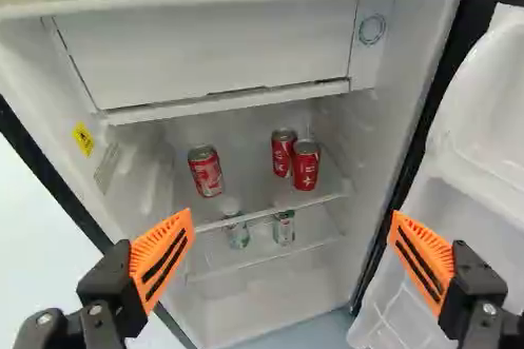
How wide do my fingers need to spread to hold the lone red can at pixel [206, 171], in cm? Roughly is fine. 6 centimeters.
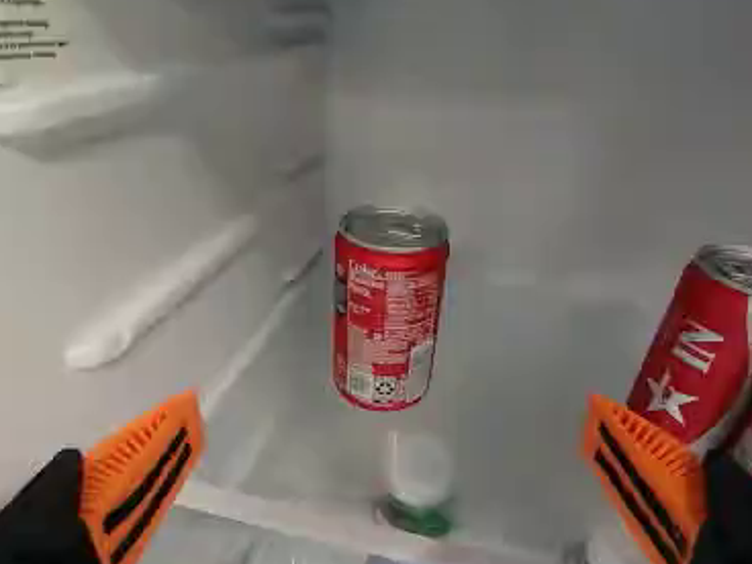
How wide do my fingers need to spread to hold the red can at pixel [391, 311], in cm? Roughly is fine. 6 centimeters.
